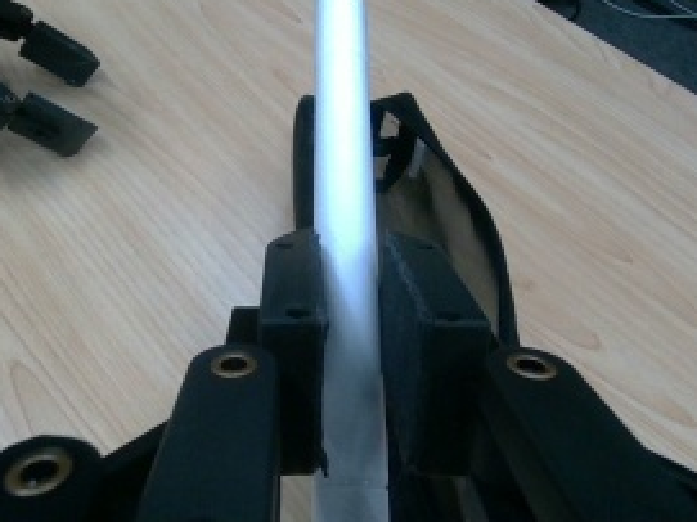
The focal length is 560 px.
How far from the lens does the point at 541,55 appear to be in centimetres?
43.6

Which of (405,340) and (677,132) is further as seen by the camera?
(677,132)

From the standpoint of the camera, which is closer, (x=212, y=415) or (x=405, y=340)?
(x=212, y=415)

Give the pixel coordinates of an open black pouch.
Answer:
(443, 222)

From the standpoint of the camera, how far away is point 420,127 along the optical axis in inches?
10.21

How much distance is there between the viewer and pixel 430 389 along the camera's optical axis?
0.259 ft

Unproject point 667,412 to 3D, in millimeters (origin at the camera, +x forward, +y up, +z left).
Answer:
(272, -70, -146)

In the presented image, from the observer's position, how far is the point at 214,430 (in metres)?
0.060

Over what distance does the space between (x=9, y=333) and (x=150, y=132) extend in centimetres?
14.3

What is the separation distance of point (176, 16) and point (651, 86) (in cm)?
35.5

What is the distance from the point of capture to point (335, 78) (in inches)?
5.30

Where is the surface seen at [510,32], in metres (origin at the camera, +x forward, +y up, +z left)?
(0.449, 0.180, -0.126)

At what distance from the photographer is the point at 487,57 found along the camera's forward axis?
42.3cm

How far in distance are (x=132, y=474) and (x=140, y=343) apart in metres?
0.190

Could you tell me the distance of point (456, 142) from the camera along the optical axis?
35.9cm

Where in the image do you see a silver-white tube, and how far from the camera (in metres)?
[343,165], 0.120 metres

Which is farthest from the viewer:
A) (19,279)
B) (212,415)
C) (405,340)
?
(19,279)

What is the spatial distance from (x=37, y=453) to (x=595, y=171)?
14.54 inches

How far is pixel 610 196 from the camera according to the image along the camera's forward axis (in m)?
0.354
